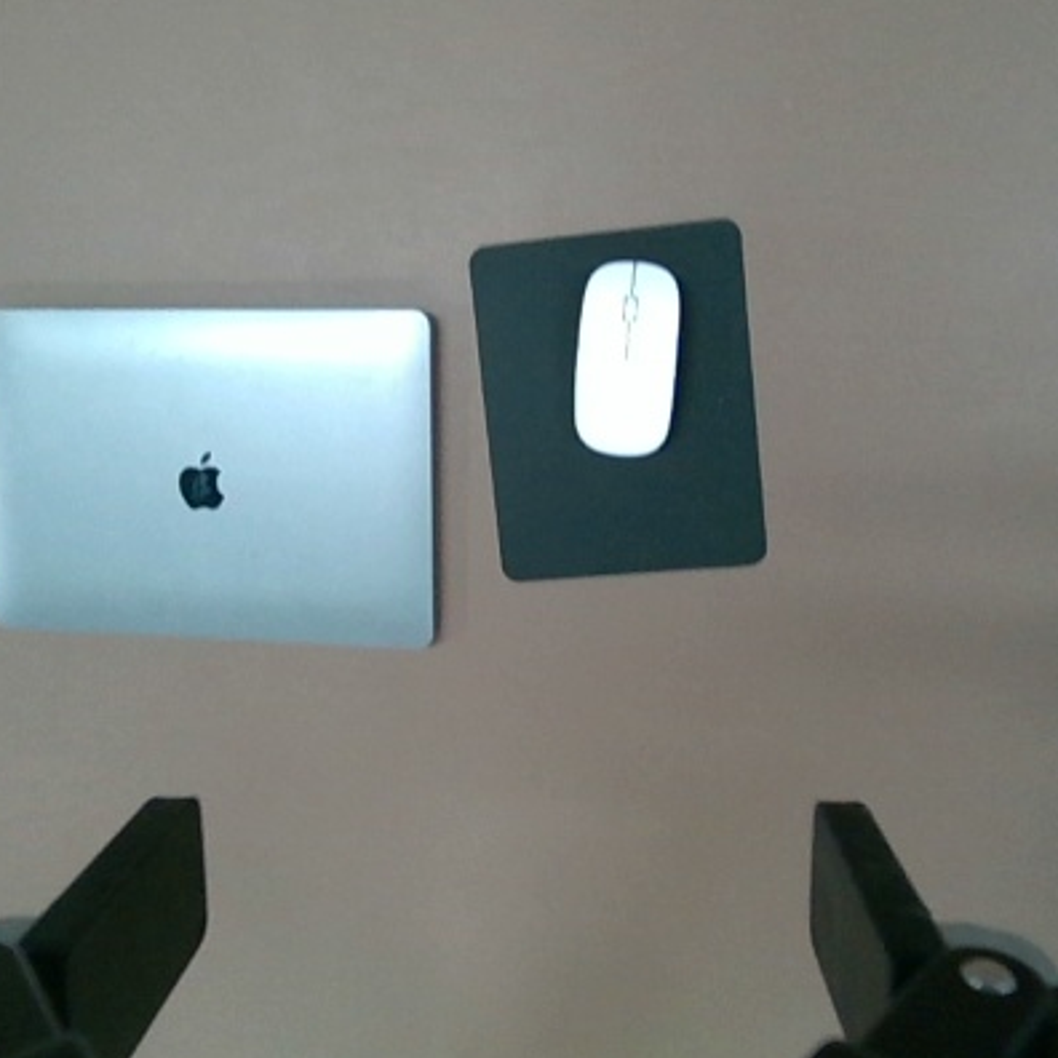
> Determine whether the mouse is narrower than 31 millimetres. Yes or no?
No.
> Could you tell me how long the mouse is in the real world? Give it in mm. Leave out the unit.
116
